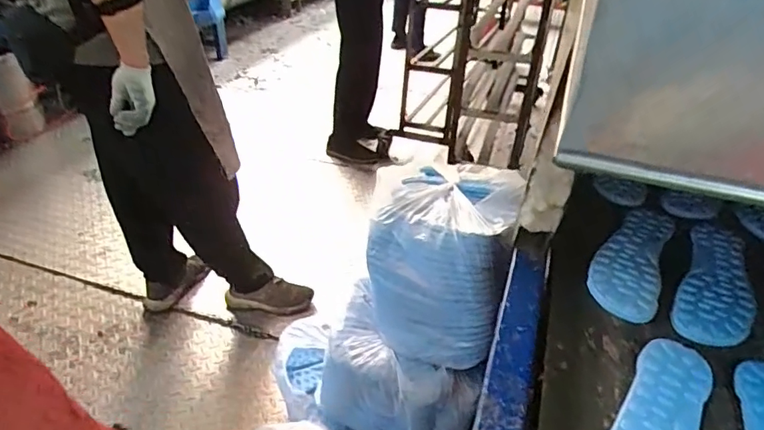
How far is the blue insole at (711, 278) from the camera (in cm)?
62.1
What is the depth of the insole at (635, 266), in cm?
65.5
